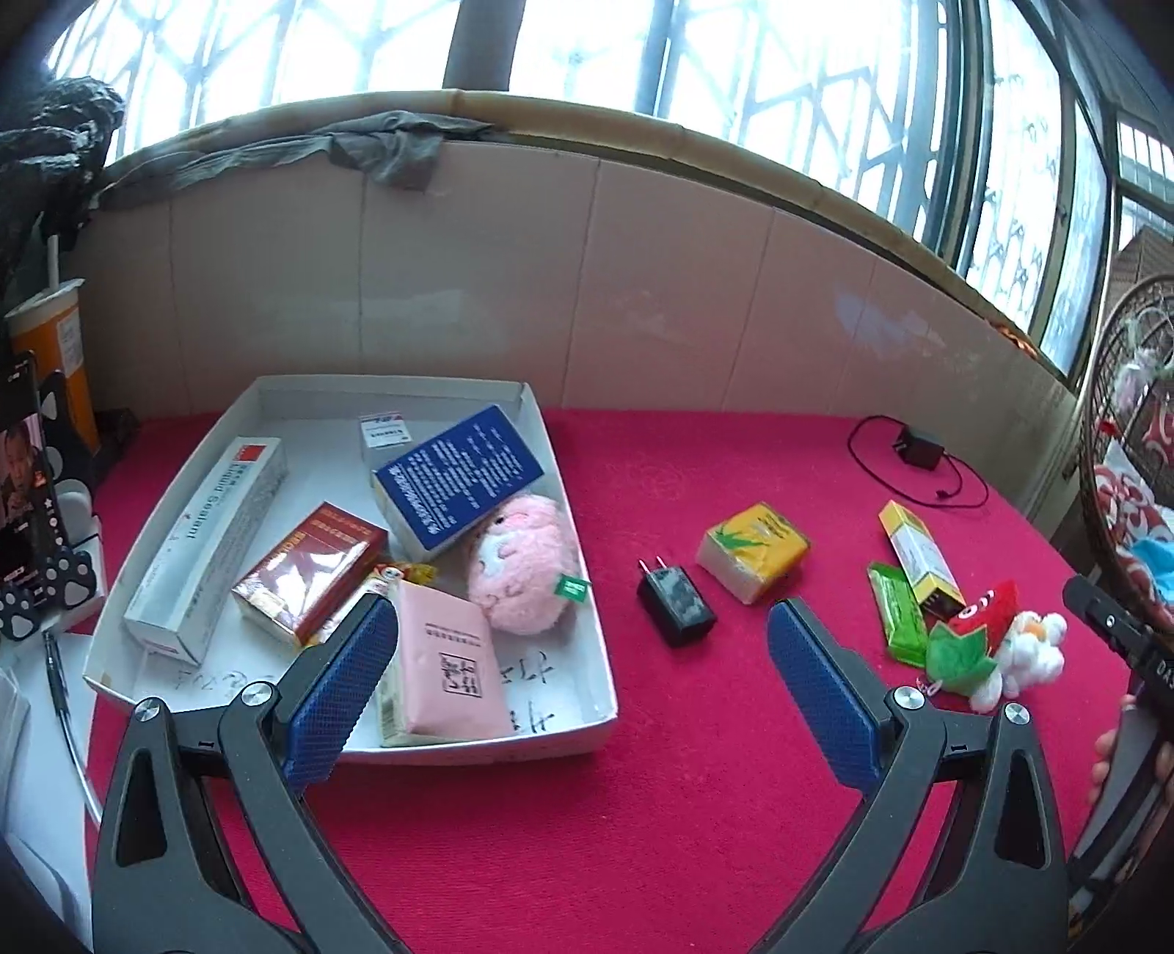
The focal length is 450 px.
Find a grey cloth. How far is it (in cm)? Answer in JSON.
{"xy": [389, 151], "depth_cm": 26.2}
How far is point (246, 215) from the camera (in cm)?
25.3
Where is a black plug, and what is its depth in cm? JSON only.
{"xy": [676, 607], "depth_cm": 23.8}
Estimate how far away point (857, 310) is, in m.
0.492
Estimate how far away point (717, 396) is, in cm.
50.7
